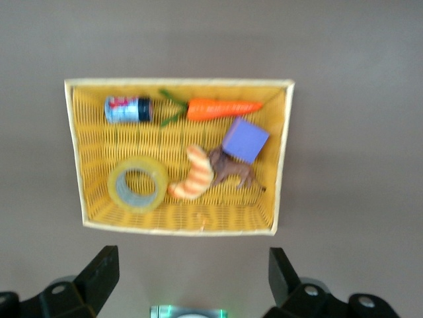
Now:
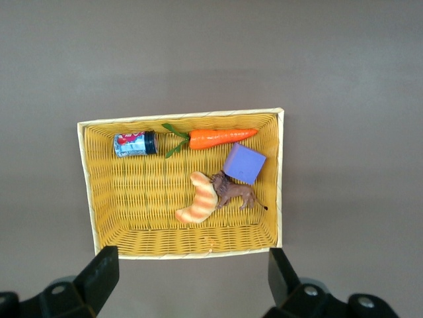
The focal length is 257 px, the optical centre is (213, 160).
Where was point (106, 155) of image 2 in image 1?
[96, 119]
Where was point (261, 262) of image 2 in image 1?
[254, 242]
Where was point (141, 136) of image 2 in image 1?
[135, 102]
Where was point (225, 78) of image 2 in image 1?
[231, 43]
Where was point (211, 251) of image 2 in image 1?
[203, 228]
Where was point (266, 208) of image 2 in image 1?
[264, 189]
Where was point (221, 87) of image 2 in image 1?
[226, 53]
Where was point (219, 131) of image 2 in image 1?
[221, 102]
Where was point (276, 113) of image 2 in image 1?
[284, 88]
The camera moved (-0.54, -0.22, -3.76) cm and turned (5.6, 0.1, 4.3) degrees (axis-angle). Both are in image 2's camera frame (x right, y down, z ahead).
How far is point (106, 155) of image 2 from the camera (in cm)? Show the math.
Same point in image 1: (96, 119)
Lens distortion: small
Corrected for the turn = (96, 119) rotated by (-5.6, -0.1, -4.3) degrees = (95, 153)
Disparity in x = 95 - 106 = -11 px
Pixels from centre = 95 - 213 = -118 px
Depth = (focal length · move right - pixels from centre · move ahead) / disparity = (257 · (-0.54) - (-118) · (-3.76)) / (-11) = (-138.78 - 443.68) / (-11) = -582.46 / (-11) = 53.0 cm
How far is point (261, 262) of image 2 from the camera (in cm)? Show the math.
Same point in image 1: (254, 242)
Lens distortion: small
Corrected for the turn = (254, 242) rotated by (-5.6, -0.1, -4.3) degrees = (262, 267)
Disparity in y = 267 - 262 = 5 px, too small to triangulate
Depth ≈ 59.8 cm
